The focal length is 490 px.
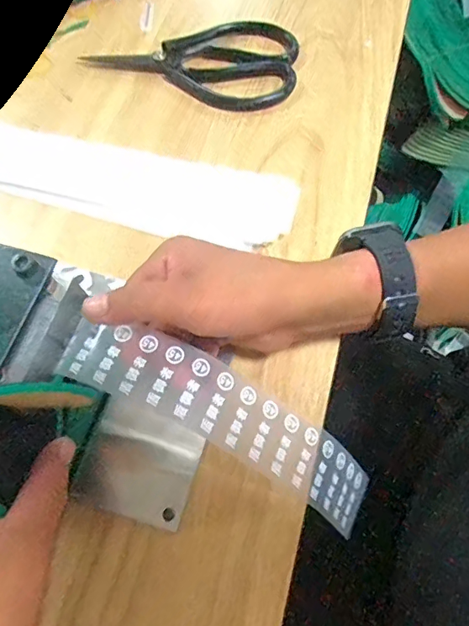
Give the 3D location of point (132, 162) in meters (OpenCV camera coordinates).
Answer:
(-0.080, -0.117, 0.380)

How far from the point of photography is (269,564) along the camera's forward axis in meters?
0.27

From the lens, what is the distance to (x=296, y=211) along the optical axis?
14.08 inches

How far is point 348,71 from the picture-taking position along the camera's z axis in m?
0.41

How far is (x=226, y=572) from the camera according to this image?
27.1 centimetres

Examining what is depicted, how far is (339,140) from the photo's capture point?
390 mm

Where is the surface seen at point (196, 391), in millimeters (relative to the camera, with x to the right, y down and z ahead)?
(-21, 43, 268)

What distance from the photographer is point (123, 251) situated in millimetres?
361

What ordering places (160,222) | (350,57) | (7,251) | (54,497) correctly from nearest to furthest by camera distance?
1. (54,497)
2. (7,251)
3. (160,222)
4. (350,57)

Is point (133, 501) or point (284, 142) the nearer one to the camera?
point (133, 501)

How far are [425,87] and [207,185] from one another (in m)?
0.58

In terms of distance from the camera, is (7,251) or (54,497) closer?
(54,497)

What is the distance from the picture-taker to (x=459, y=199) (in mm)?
843

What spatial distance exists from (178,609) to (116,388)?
125mm

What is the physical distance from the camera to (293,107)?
1.328ft

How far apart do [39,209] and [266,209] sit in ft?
0.57

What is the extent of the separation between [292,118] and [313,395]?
0.23 metres

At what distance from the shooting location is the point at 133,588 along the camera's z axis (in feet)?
0.89

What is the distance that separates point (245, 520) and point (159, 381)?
95 millimetres

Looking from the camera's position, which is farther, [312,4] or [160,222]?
[312,4]

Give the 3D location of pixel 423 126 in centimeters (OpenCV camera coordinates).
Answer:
(31.3, -30.9, 80.8)

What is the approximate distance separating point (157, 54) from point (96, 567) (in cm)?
39.7

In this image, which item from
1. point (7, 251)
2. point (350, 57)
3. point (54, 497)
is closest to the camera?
point (54, 497)
